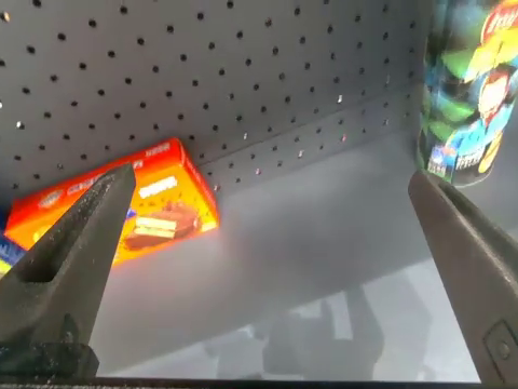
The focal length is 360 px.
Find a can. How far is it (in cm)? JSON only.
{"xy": [482, 31], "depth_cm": 23.9}
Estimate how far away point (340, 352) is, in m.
0.275
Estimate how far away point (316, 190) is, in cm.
38.2
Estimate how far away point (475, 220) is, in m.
0.097
